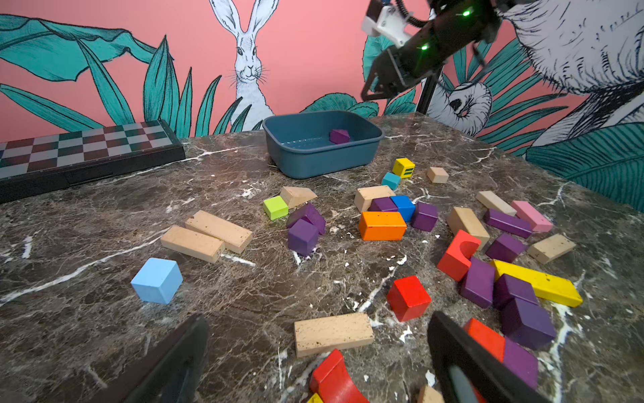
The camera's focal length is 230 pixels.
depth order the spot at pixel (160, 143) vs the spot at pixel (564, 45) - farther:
The spot at pixel (564, 45).
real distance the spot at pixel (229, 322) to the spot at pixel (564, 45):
87.8 cm.
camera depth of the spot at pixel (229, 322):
22.5 cm.
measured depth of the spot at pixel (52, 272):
24.6 cm.
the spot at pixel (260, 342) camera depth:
21.4 cm.
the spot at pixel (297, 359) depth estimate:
20.6 cm.
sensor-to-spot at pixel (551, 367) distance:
22.1 cm.
